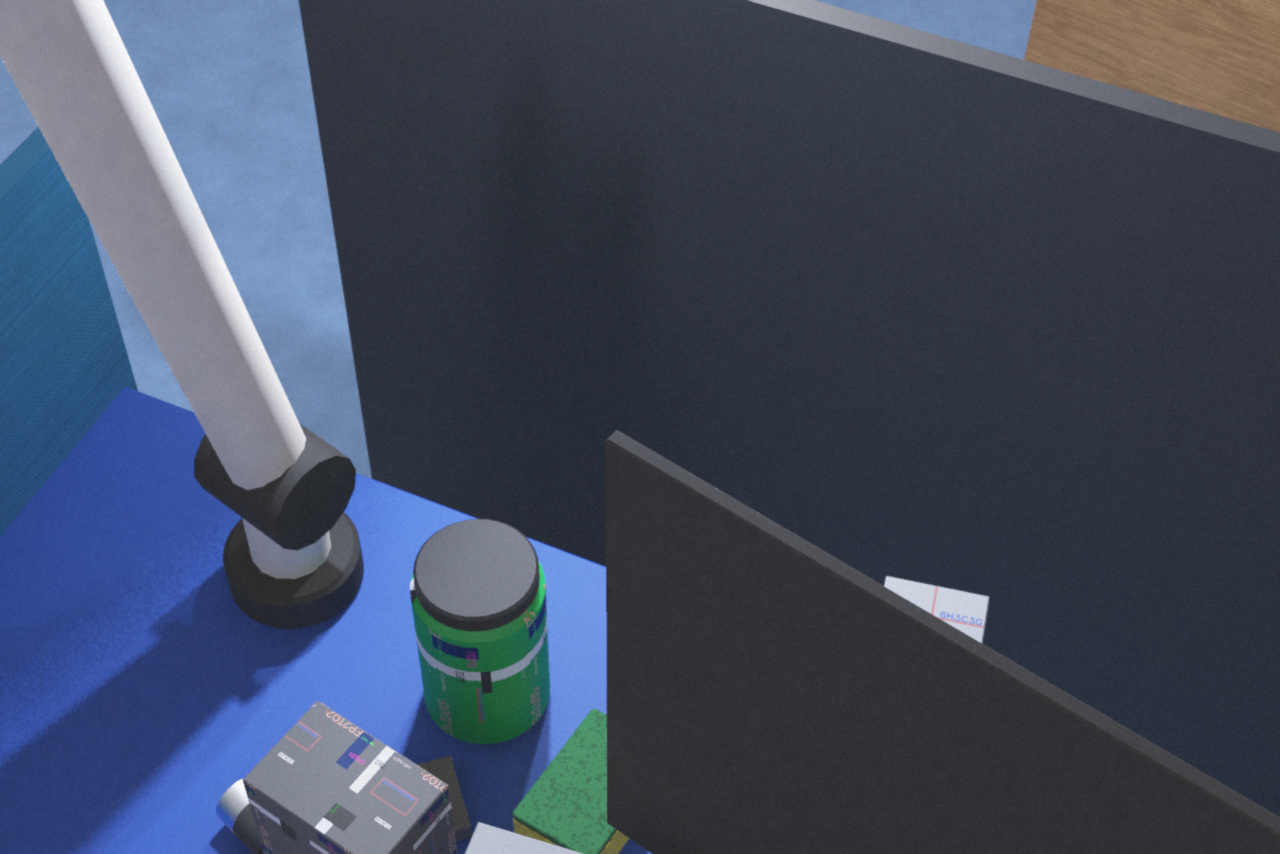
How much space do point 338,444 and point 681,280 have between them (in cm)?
83.2

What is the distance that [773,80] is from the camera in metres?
1.407

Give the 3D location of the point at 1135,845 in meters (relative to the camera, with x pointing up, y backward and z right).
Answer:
(-0.171, -0.787, 0.202)

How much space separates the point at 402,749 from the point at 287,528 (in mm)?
165

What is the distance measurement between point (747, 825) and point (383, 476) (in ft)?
3.563

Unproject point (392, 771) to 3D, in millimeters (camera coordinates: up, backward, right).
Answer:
(-193, -1079, -138)

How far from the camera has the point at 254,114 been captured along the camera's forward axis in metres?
2.706

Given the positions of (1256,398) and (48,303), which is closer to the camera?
(48,303)

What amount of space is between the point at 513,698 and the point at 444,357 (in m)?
0.648

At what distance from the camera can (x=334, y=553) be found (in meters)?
1.325

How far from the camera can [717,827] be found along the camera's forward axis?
3.349 ft

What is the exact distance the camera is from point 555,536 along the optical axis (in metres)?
1.964

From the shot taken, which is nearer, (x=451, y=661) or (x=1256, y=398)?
(x=451, y=661)

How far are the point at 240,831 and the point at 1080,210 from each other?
71.4cm

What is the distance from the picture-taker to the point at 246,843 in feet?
3.938

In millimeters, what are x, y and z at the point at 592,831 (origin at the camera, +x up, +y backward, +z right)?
(-249, -1186, -29)

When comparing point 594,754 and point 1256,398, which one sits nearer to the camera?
point 594,754

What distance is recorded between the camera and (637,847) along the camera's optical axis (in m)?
1.223

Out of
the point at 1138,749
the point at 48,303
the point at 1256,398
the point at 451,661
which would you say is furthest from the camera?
the point at 1256,398

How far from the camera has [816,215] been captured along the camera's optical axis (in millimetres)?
1486

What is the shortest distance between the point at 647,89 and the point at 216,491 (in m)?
0.462

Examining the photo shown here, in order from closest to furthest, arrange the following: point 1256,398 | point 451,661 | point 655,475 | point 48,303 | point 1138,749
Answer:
point 1138,749 → point 655,475 → point 451,661 → point 48,303 → point 1256,398

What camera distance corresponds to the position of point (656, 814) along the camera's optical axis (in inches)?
41.66
